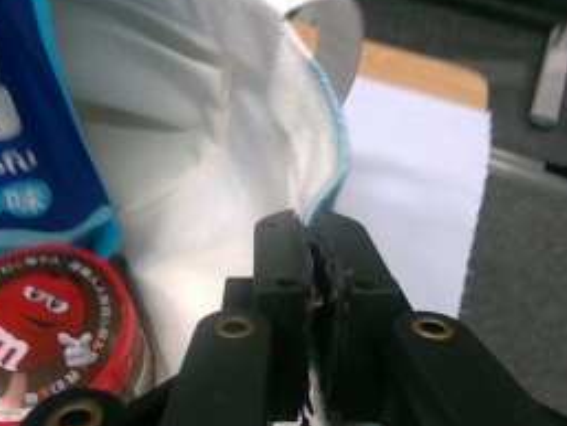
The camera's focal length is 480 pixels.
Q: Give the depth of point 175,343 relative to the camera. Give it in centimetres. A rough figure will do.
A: 18 centimetres
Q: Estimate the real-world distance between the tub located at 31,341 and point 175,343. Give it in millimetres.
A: 52 millimetres
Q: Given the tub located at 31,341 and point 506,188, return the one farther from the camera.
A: Point 506,188
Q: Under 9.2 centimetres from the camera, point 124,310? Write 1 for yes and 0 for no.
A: 0
